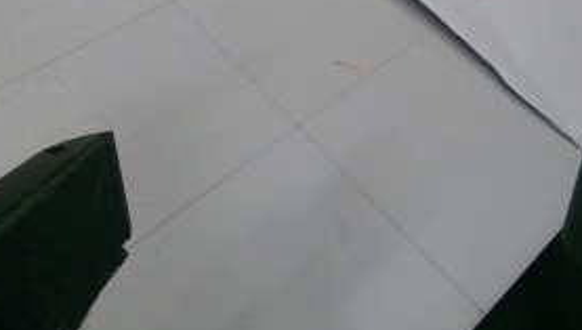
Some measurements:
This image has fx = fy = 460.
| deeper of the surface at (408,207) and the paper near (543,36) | The paper near (543,36). |
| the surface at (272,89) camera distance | 21 cm. |
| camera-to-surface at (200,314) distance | 16 cm. |
